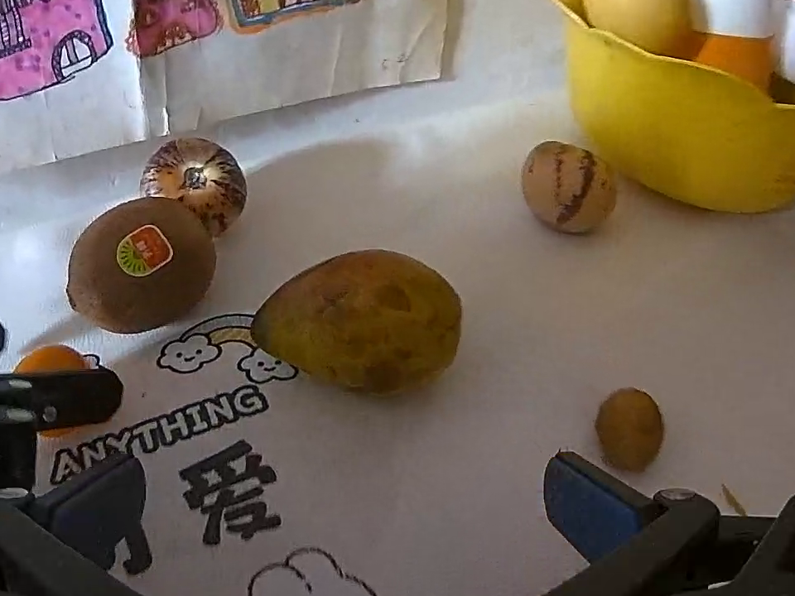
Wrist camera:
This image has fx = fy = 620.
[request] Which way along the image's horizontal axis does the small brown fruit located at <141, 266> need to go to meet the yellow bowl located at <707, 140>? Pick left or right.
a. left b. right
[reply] b
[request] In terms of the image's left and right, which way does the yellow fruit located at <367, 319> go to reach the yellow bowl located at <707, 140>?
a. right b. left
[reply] a
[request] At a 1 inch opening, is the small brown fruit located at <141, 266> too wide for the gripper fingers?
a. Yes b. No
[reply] a
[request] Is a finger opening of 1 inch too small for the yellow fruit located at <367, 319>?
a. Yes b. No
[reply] a
